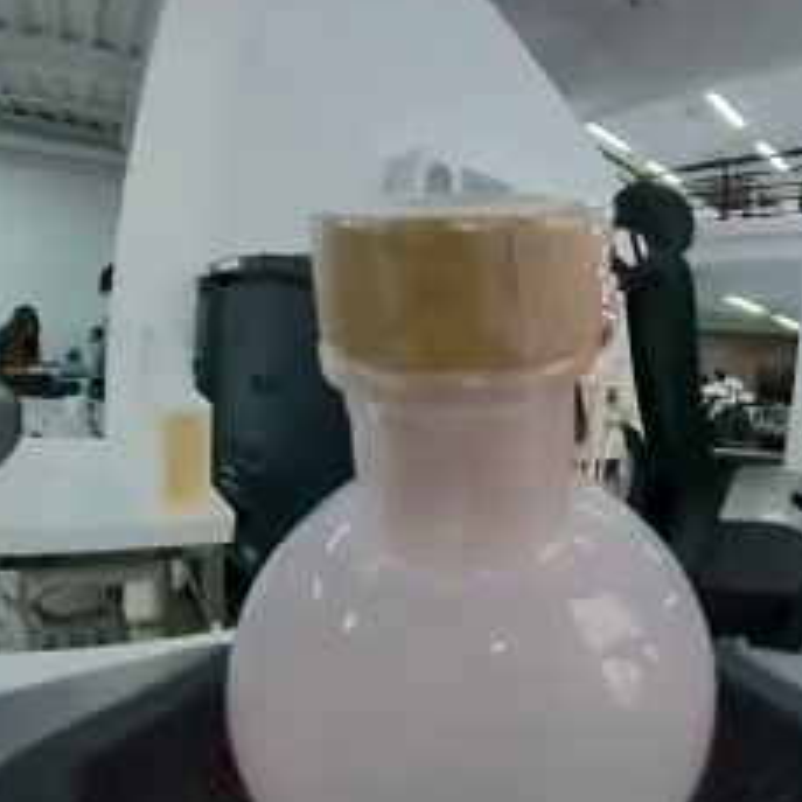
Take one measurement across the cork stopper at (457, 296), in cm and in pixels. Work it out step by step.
Real size ≈ 1.7 cm
Edges: (456, 377), (459, 202)
Size in the image = √((459 - 456)² + (377 - 202)²) = 175 px
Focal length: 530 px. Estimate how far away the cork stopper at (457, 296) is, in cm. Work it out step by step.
Distance = focal length · real size / size in the image = 530 · 1.7 / 175 = 5.1 cm
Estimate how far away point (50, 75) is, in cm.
274.6
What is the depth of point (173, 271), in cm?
143.0
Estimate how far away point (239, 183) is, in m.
2.147
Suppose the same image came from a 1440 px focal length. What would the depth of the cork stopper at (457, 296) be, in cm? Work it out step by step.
Distance = focal length · real size / size in the image = 1440 · 1.7 / 175 = 14.0 cm
